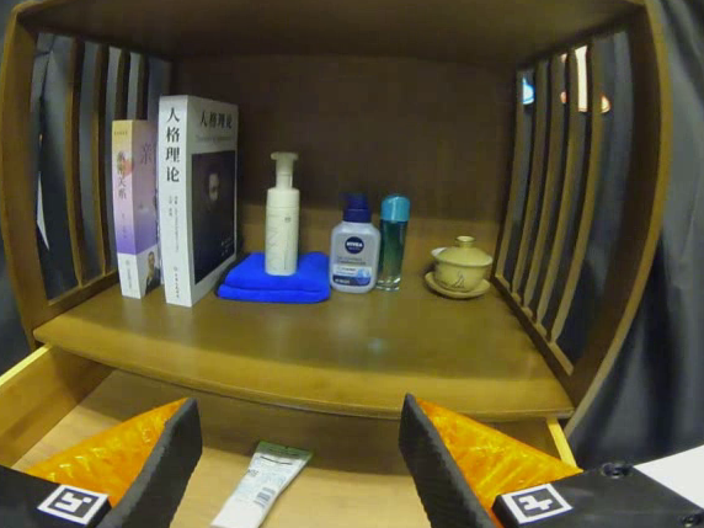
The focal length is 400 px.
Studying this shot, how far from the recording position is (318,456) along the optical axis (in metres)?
0.370

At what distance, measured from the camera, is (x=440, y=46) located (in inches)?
17.24

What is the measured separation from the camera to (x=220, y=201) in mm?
485

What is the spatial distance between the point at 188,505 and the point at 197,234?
1.082 feet

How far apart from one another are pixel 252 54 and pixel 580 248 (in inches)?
20.82

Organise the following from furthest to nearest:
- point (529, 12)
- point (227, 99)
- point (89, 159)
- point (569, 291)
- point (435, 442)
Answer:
point (227, 99) → point (89, 159) → point (569, 291) → point (529, 12) → point (435, 442)

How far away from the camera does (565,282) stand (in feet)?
1.175

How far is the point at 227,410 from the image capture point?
0.422m

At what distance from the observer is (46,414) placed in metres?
0.311

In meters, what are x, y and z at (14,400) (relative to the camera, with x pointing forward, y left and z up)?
(0.266, 0.322, -0.162)

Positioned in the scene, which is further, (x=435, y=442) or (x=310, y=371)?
(x=310, y=371)

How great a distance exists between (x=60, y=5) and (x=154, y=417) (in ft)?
1.292

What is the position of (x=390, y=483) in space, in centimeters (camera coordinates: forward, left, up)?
(33.8, -4.4, -24.5)

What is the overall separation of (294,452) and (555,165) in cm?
44.6

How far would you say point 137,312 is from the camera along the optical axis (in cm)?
40.3

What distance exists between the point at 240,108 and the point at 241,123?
0.089ft

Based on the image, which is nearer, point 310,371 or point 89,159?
point 310,371

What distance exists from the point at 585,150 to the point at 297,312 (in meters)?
0.360

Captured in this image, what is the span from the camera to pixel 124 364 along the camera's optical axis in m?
0.311

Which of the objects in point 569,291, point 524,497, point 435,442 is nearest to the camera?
point 524,497

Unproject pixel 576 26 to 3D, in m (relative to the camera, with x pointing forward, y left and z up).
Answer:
(0.274, -0.226, 0.253)

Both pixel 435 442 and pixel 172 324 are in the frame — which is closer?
pixel 435 442

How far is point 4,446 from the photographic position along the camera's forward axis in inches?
9.37
